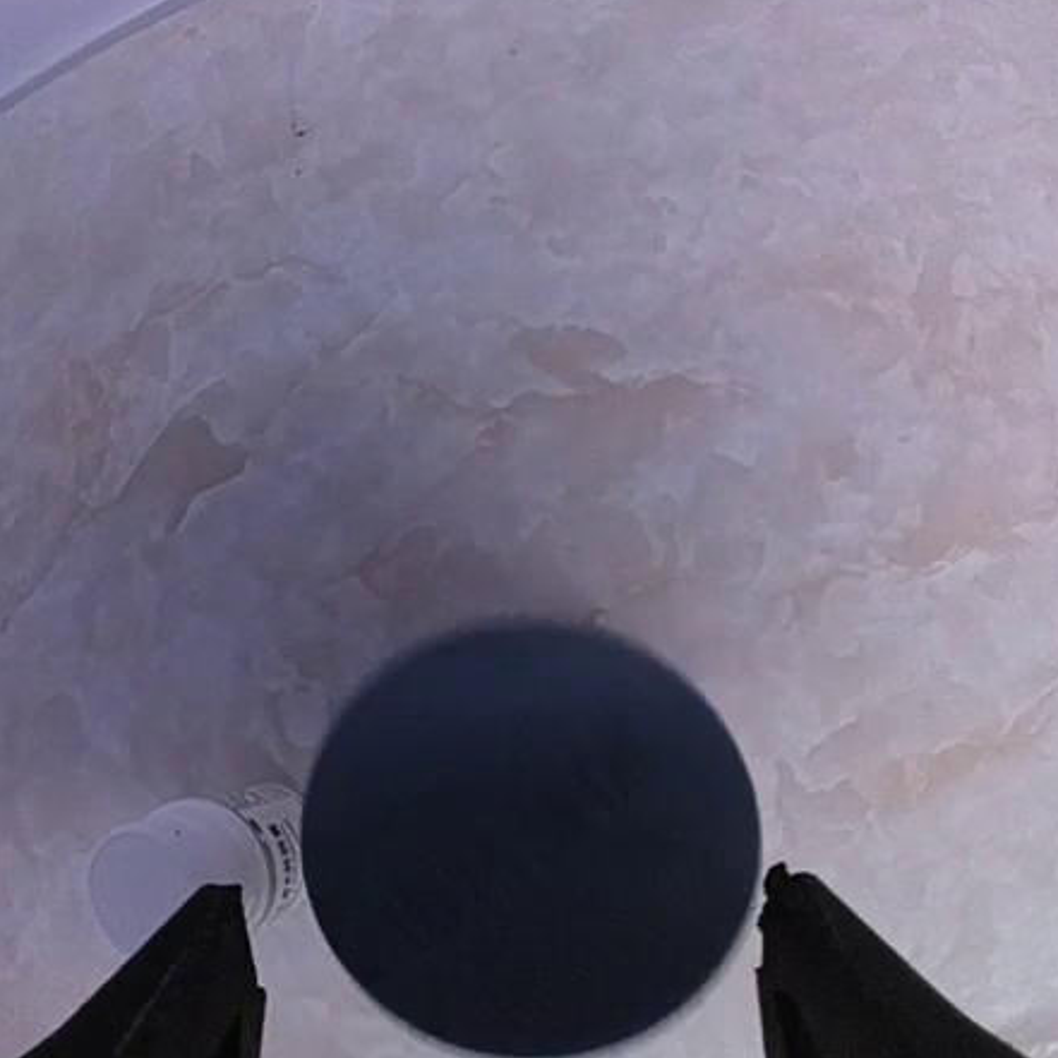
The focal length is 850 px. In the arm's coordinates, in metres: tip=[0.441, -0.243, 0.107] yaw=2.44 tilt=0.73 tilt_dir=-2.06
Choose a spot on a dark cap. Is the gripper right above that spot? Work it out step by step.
Dark cap: pixel (531, 836)
Where the gripper would land: (517, 911)
Offset right in the picture ≈ 0.002 m
Offset up in the picture ≈ 0.011 m
Picture right, in the arm's axes = (cos(yaw), sin(yaw)) = (cos(2.44), sin(2.44)) = (-0.764, 0.645)
Picture up, in the arm's axes = (-sin(yaw), cos(yaw)) = (-0.645, -0.764)
Move = offset right × picture right + offset up × picture up = 0.002 × (-0.764, 0.645) + 0.011 × (-0.645, -0.764) = (-0.009, -0.007) m
New position = tip + move = (0.441, -0.243) + (-0.009, -0.007) = (0.432, -0.250) m
Length of the move = √((-0.009)² + (-0.007)²) = 0.011 m
Lined up (within 0.02 m)? 0.011 < 0.02, so yes
